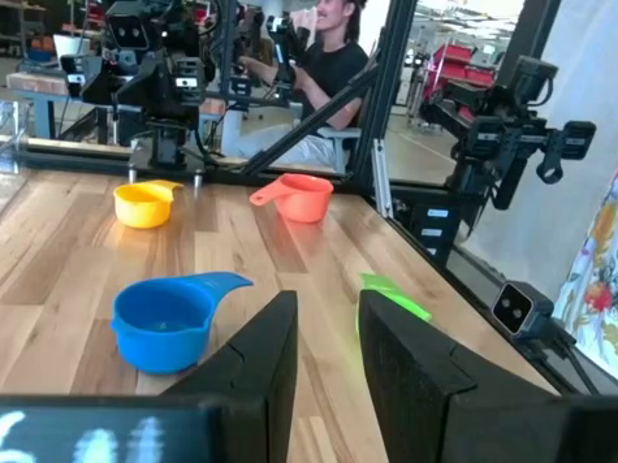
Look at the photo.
Operator: Going to the blue measuring cup and then back again, does the gripper move leftward first, in the camera's view?
A) no
B) yes
Robot: B
Operator: Suppose the photo fades out column by column, beginning on the right. Is the blue measuring cup gone before the middle of the picture?
A) yes
B) no
Robot: B
